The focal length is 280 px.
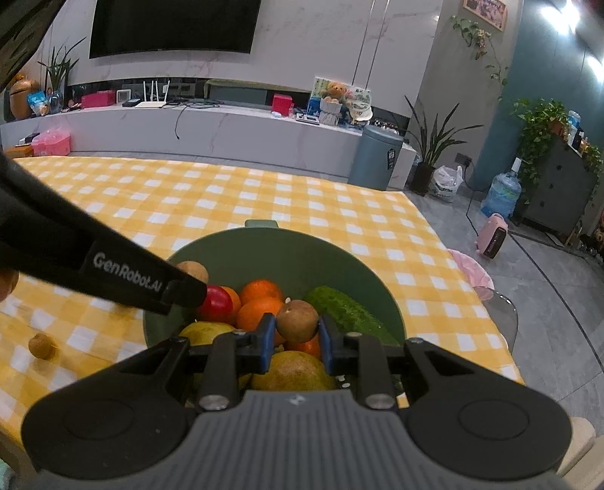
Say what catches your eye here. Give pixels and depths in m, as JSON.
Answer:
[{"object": "red fruit", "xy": [215, 303], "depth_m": 0.211}, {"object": "bowl", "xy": [283, 253], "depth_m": 0.280}]

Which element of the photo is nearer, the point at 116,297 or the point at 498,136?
the point at 116,297

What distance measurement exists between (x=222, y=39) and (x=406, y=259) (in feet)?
5.718

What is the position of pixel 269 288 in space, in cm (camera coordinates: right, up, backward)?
(-2.8, -3.2, -26.5)

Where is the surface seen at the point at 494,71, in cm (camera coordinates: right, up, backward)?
(154.3, 143.7, -146.8)

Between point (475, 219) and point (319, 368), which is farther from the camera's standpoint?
point (475, 219)

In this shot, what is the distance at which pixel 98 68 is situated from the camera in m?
1.341

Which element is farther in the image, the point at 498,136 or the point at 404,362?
the point at 498,136

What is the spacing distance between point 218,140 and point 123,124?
676 millimetres

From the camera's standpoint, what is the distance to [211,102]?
5.431ft

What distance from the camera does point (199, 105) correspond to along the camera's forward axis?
61.62 inches

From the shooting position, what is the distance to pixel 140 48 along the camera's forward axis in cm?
128.1

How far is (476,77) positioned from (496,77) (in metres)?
0.211

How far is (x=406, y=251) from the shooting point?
44.4cm

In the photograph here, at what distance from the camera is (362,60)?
1.534m

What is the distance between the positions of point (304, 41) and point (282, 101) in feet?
1.478

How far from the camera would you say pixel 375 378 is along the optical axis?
0.067 metres

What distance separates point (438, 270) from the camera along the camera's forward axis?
1.380 ft
